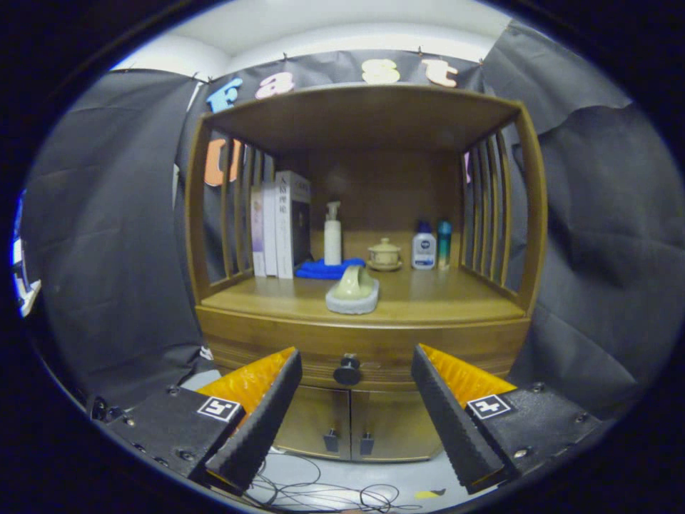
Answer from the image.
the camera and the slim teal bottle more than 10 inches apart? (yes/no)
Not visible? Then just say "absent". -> Yes
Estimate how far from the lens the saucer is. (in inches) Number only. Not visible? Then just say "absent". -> 21.9
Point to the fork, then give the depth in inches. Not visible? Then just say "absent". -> absent
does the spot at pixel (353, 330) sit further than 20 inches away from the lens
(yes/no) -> No
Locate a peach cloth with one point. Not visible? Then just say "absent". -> absent
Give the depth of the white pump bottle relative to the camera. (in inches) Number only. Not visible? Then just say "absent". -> 23.3
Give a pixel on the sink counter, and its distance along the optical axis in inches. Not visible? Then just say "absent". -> absent
